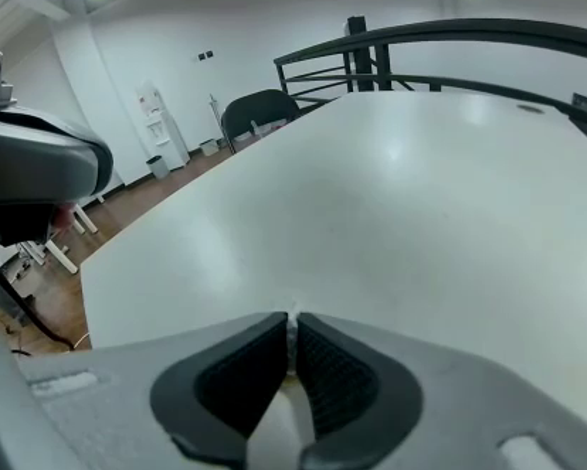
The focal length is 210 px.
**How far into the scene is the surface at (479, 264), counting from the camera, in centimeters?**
12.5 centimeters.

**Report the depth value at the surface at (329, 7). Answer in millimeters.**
2135 millimeters.

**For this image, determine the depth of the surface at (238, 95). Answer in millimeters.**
2606 millimeters.

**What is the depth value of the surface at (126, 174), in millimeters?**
2545 millimeters.

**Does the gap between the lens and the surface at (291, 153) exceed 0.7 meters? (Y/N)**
N.

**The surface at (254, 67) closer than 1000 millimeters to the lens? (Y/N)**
N.

